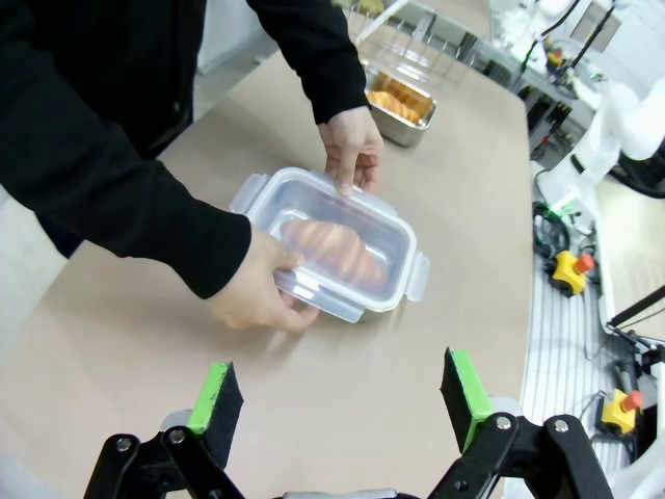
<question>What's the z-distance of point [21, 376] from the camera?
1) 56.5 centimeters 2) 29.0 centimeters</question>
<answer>2</answer>
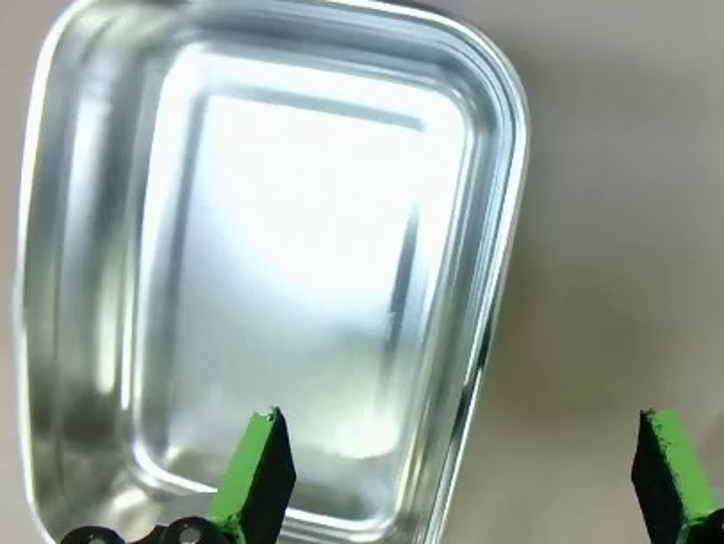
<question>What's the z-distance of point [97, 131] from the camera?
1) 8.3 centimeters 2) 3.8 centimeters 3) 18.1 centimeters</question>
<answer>3</answer>
